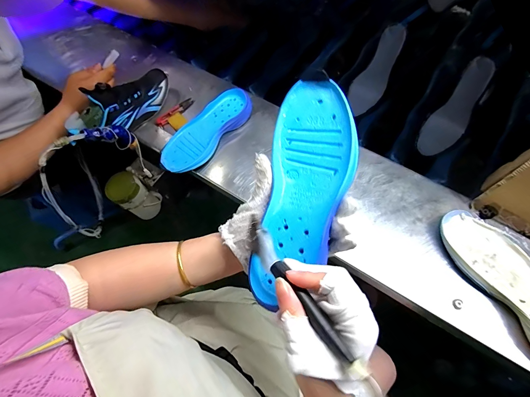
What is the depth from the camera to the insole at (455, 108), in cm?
63.9
